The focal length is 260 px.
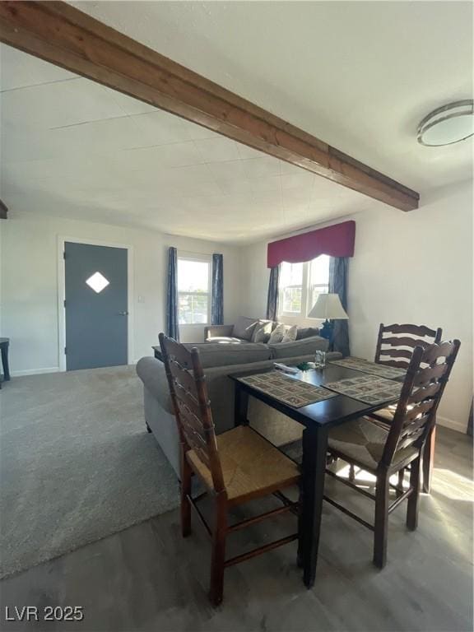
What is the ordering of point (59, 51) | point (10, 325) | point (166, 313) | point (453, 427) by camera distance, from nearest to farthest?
point (59, 51)
point (453, 427)
point (10, 325)
point (166, 313)

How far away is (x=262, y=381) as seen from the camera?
157cm

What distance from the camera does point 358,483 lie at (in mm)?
1622

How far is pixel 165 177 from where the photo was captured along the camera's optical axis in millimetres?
2539

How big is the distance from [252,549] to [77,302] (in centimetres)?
413

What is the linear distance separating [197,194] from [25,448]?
2.86m

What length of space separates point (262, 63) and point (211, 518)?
7.95 ft

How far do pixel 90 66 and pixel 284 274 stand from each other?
4.02 meters

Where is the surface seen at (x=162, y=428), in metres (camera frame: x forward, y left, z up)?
(1.88, 0.53, -0.81)

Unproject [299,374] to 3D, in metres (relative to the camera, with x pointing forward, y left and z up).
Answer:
(1.73, -0.42, -0.38)

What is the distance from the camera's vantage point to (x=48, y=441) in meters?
2.19

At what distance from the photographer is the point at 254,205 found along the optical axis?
3256mm

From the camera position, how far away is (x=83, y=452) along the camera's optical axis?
6.75 feet

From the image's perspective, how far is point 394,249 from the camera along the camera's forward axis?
311cm

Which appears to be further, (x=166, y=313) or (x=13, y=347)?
(x=166, y=313)

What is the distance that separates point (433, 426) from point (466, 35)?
6.33ft

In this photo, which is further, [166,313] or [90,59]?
[166,313]

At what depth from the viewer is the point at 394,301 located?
3.12 m

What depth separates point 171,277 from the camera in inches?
195

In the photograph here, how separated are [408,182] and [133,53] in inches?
102

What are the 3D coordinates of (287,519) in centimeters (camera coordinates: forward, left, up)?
(147, -28, -114)

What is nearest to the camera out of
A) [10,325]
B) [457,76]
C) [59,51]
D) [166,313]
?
[59,51]

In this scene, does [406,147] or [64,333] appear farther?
[64,333]
